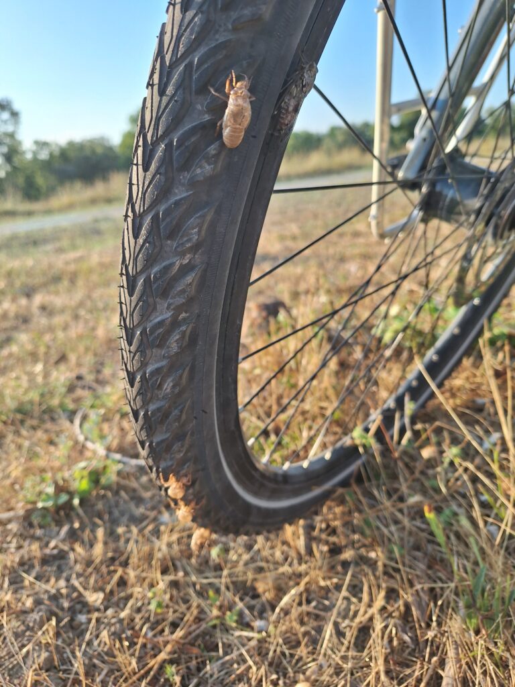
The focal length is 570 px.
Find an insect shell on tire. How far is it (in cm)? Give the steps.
Location: (235, 111)
Endpoints: (232, 147), (233, 70)
Span in pixels = sqrt((233 - 232)^2 + (147 - 70)^2) = 77 px
Physical span: about 2.7 cm
Depth = focal length * physical span / span in pixels = 570 * 2.7 / 77 = 20.0 cm
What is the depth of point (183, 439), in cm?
21.3
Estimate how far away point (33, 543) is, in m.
0.238
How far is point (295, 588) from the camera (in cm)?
22.8
